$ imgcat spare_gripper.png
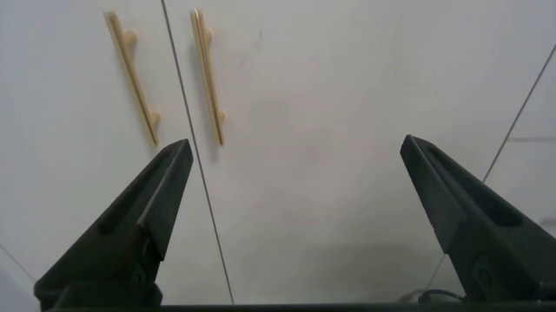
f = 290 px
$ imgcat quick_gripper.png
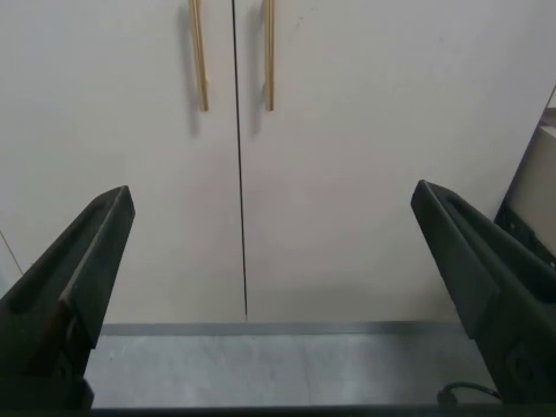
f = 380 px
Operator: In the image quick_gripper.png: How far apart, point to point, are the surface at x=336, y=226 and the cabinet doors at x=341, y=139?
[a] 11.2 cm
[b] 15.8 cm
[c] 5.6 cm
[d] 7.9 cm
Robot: b
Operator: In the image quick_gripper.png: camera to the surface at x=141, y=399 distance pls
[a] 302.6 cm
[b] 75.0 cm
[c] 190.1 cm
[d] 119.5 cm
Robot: b
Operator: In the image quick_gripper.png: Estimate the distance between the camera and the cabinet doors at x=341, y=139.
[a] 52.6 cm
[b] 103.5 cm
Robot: a
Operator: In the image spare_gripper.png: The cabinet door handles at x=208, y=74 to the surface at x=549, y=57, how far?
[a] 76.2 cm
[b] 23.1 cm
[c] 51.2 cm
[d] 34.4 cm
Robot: d
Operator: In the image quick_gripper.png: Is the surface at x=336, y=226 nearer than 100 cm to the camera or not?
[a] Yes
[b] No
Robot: a
